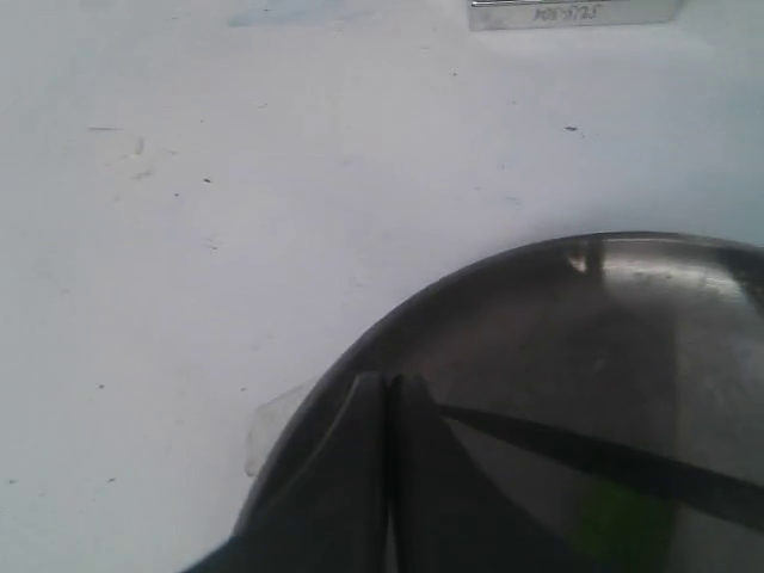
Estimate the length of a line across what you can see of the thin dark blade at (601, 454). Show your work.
Physical size ~ 1.2 cm
Endpoints: (595, 475), (606, 441)
Apparent size = sqrt((606 - 595)**2 + (475 - 441)**2) = 36 px
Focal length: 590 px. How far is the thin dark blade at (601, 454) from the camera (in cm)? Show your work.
Depth = focal length * physical size / apparent size = 590 * 1.2 / 36 = 19.7 cm
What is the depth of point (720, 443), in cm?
19.1
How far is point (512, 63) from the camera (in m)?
0.296
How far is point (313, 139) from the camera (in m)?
0.282
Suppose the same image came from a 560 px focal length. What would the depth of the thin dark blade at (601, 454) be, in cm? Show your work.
Depth = focal length * physical size / apparent size = 560 * 1.2 / 36 = 18.7 cm
